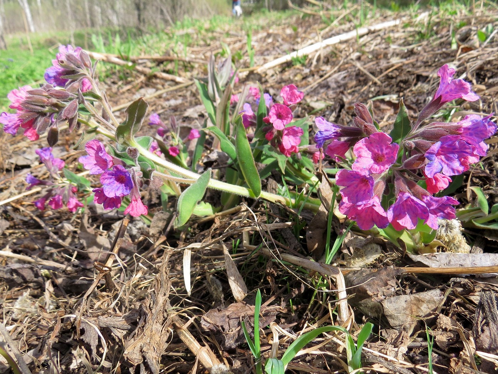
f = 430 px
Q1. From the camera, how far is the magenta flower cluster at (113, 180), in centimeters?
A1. The depth is 16.2 centimeters.

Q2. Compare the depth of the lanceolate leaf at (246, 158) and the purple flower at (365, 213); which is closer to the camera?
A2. The purple flower is closer to the camera.

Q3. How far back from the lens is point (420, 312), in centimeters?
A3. Maybe 15.4 centimeters.

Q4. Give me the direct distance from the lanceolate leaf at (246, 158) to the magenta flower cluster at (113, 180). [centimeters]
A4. Straight line: 5.8 centimeters.

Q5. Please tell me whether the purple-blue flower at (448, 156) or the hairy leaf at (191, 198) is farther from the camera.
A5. The hairy leaf is farther.

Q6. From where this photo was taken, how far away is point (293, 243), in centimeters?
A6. Roughly 18.6 centimeters.

